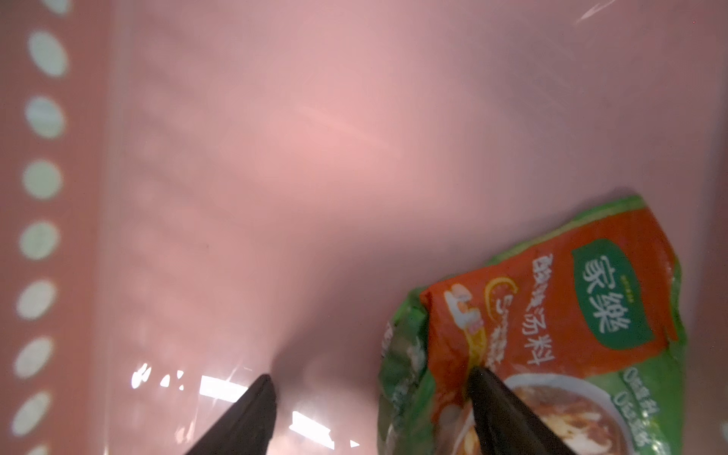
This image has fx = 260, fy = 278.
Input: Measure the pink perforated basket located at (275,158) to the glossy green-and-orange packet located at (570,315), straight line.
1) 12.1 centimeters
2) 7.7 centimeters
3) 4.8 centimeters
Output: 1)
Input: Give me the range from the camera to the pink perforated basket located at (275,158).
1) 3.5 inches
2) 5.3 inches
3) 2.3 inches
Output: 1)
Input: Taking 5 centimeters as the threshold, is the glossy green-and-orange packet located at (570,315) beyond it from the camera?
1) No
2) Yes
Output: 2)
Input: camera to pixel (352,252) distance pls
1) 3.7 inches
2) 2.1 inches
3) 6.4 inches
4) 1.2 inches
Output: 1)
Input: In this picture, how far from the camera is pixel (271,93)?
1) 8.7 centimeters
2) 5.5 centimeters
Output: 1)
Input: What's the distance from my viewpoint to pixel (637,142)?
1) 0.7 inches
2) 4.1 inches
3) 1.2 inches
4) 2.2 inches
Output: 2)
